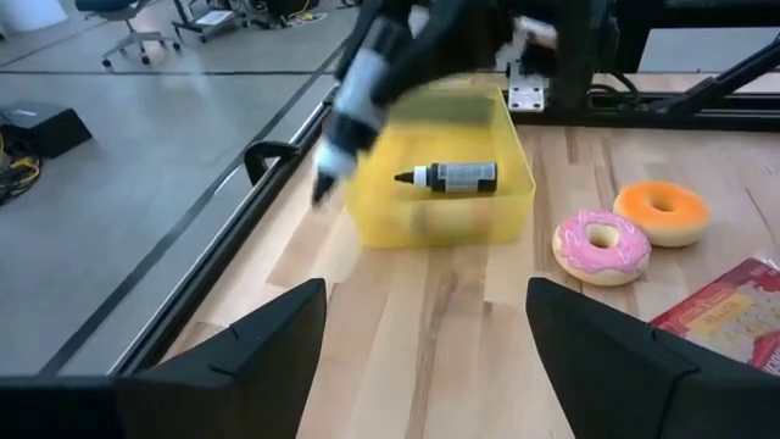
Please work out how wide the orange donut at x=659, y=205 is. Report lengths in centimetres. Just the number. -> 7.9
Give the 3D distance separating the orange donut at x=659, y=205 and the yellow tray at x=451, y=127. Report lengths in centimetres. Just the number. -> 29.4
